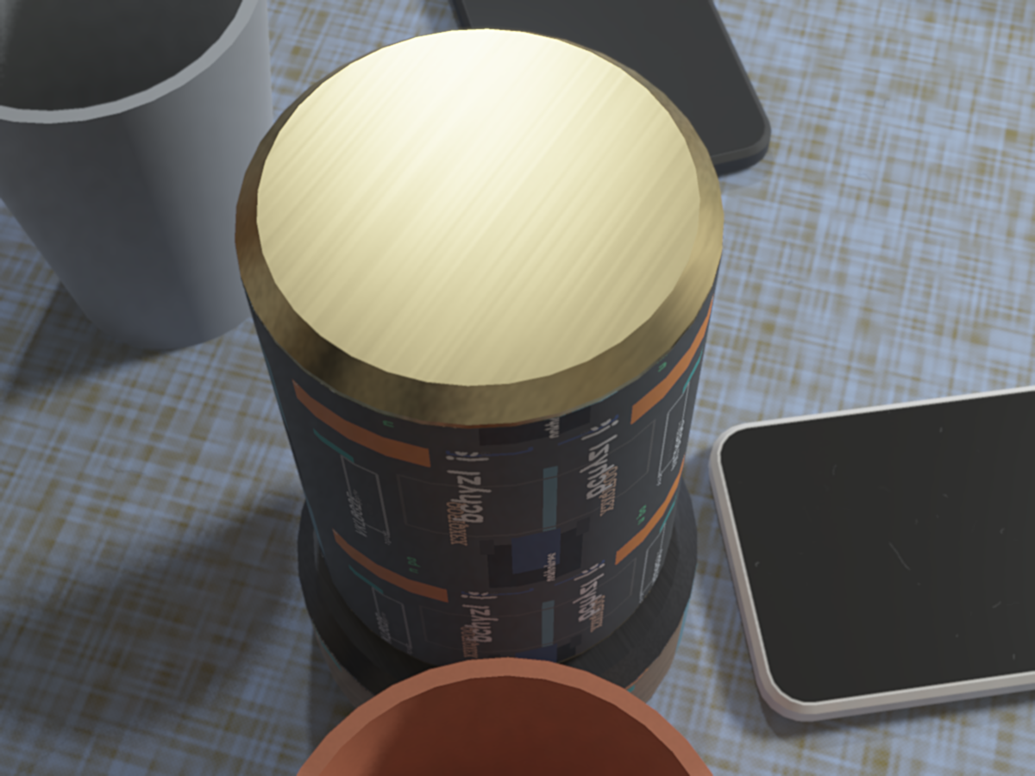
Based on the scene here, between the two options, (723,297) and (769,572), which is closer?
(769,572)

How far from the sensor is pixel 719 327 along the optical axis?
388 millimetres

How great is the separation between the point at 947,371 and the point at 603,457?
17.6 cm

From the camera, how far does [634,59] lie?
42.3cm

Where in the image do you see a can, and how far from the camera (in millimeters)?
(485, 333), 217 millimeters

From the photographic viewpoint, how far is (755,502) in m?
0.355

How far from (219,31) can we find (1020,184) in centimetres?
21.2

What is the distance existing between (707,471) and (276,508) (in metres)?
0.103

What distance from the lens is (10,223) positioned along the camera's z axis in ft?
1.336

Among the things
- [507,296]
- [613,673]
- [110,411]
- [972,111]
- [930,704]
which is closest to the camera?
[507,296]

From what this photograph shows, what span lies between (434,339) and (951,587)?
6.89 inches

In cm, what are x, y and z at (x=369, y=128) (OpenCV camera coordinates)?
(-2.3, -4.0, 23.6)

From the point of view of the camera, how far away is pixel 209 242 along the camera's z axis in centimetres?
35.0

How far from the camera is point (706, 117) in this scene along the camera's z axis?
41.2cm

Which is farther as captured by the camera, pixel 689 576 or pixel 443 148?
pixel 689 576

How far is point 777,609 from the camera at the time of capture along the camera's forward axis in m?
0.341

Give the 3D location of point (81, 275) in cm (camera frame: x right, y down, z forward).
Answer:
(-10.1, -2.6, 35.5)

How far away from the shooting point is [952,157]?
0.415 meters
